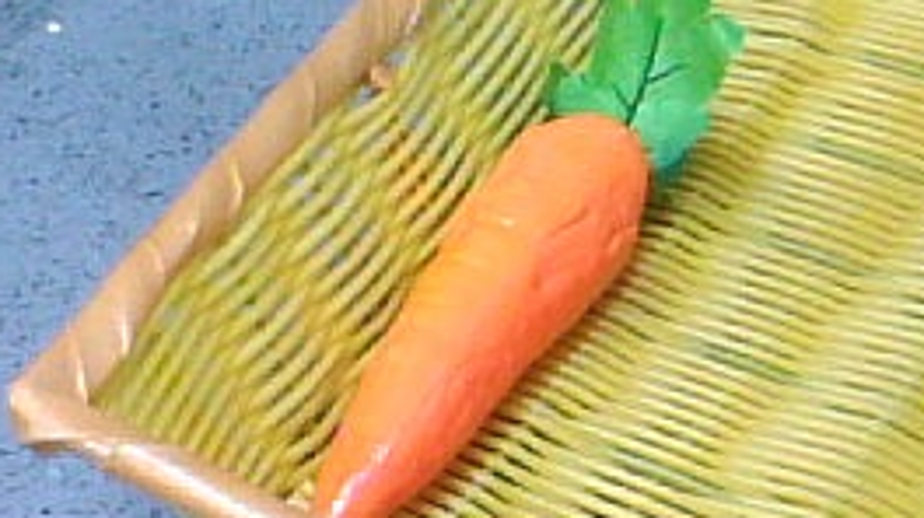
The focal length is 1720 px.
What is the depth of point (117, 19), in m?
0.512
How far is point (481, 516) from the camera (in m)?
0.372
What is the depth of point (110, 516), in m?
0.385
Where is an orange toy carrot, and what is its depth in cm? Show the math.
Position in the image: (540, 236)
Endpoints: (470, 191), (603, 288)
Size in pixels = sqrt((603 - 470)**2 + (288 - 191)**2) = 165 px
Real size ~ 3.8 cm
Depth = focal length * real size / size in pixels = 1720 * 3.8 / 165 = 39.6 cm
